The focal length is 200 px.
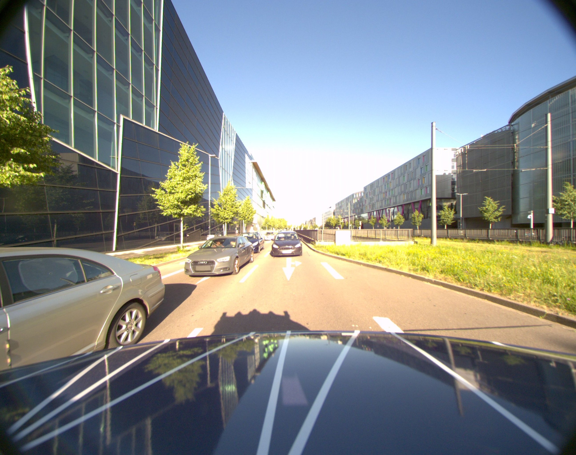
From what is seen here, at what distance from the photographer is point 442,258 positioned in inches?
372

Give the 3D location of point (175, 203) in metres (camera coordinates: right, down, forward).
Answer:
(-7.04, -1.64, 12.50)

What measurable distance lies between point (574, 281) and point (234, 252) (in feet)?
33.0

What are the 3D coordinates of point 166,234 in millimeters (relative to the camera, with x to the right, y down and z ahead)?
(-11668, 448, 19221)

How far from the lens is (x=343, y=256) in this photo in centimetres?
1068

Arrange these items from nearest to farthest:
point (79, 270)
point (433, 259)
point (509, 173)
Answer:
point (79, 270)
point (433, 259)
point (509, 173)

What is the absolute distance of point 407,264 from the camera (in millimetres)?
8366

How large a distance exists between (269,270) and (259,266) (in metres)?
1.16

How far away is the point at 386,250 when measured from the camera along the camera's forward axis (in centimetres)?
1309

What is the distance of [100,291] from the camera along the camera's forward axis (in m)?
2.52

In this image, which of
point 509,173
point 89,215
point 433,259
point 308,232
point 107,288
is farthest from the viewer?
point 509,173

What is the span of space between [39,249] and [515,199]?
67.0 m

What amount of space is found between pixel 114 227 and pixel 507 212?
64.4 m

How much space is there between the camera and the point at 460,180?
5462 centimetres

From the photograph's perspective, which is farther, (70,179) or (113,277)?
(70,179)

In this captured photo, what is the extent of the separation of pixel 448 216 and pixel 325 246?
45585 millimetres

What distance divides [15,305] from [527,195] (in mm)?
60554

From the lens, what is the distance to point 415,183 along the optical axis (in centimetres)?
7438

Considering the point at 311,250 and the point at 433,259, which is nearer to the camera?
the point at 433,259

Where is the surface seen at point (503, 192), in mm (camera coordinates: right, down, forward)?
(48180, -8267, 45414)

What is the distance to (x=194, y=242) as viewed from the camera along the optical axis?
24646 mm

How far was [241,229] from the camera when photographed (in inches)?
1882

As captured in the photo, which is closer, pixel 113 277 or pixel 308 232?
pixel 113 277
